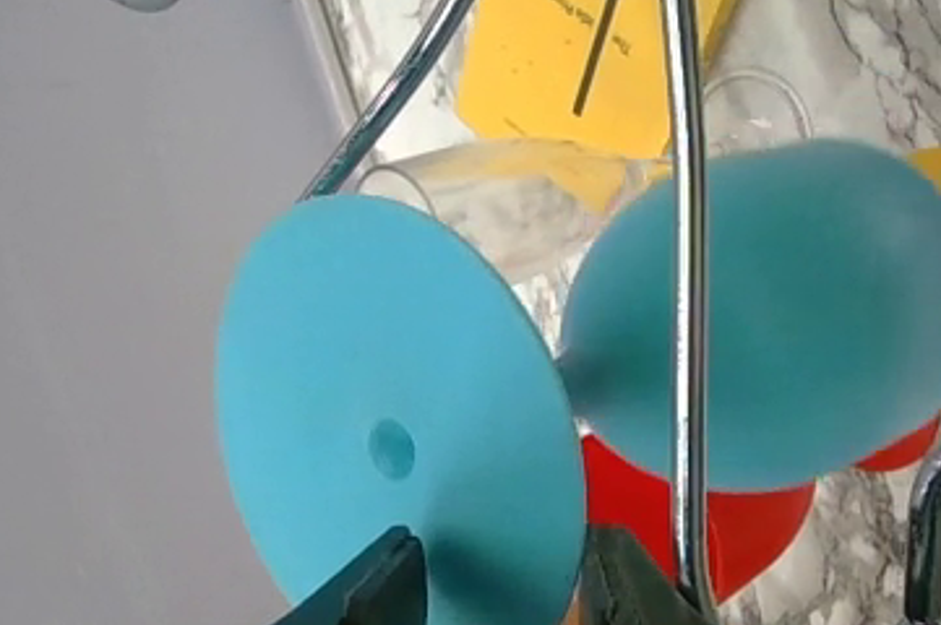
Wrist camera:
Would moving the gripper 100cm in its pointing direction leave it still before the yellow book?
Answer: No
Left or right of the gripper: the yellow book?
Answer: right
